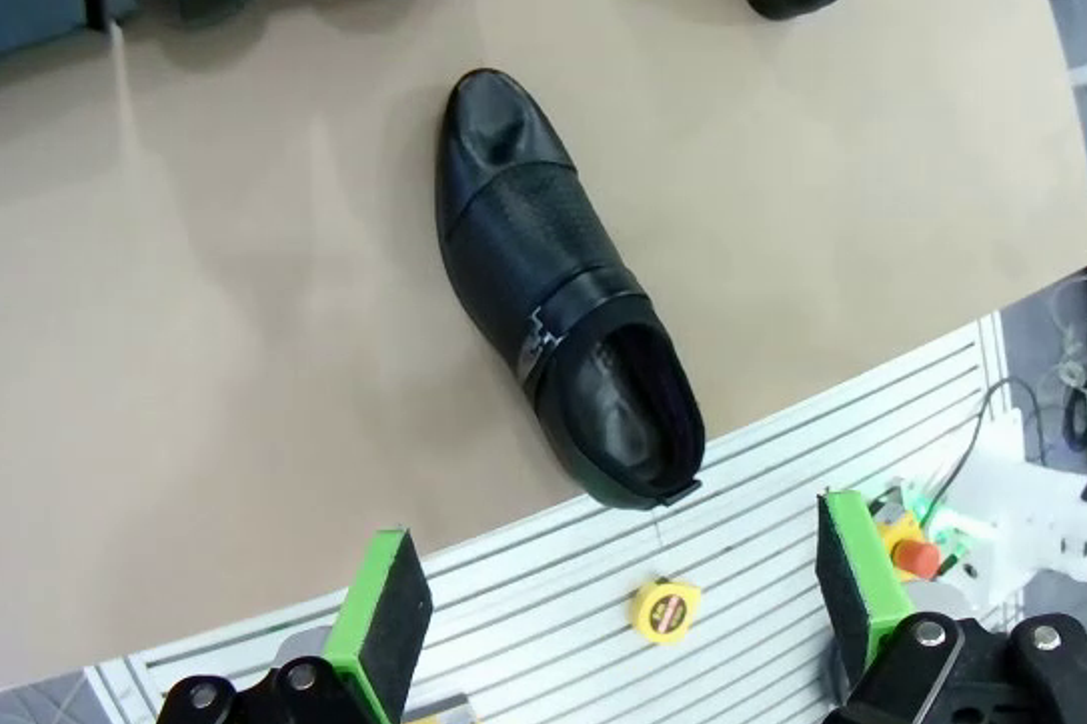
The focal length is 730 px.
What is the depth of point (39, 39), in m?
0.288
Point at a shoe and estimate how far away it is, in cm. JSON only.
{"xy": [539, 279], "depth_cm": 40.0}
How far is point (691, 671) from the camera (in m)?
0.643
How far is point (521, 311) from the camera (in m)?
0.402
